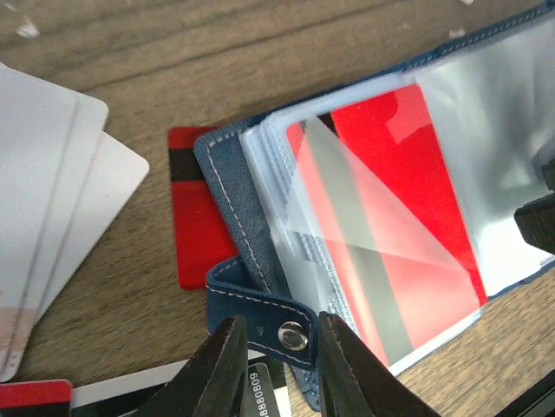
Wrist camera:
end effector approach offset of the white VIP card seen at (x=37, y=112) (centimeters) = 3
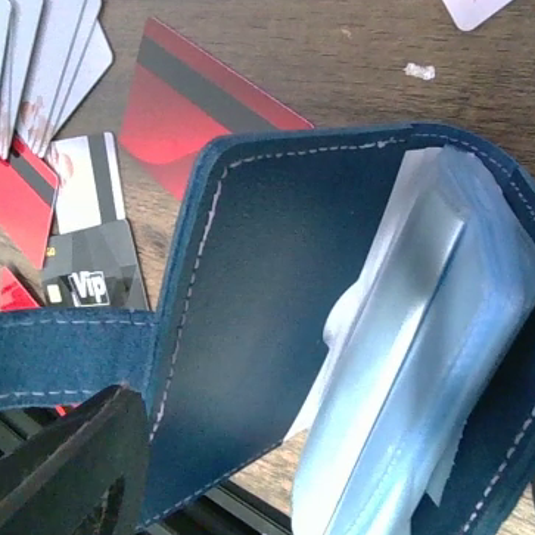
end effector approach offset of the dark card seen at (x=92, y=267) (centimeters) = 15
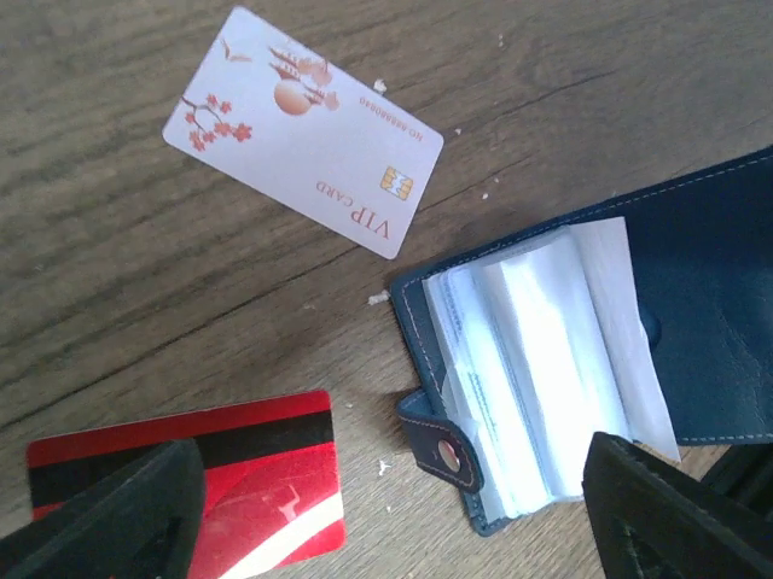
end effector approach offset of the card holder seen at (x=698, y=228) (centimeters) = 9
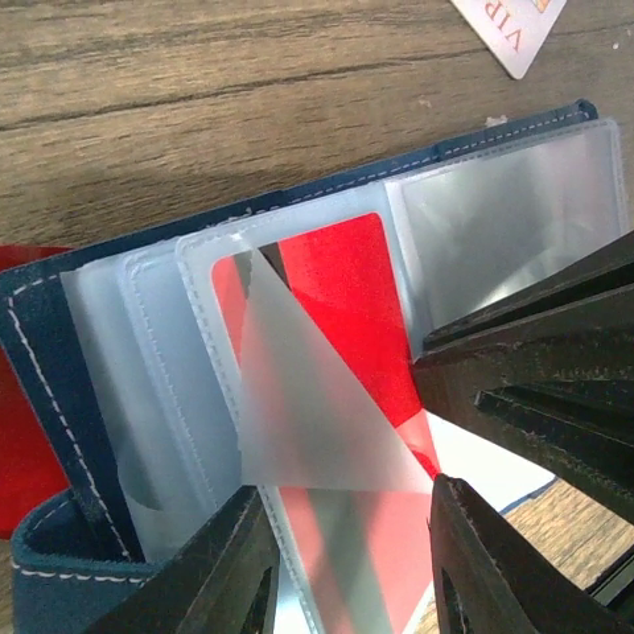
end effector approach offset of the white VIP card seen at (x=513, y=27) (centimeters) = 10
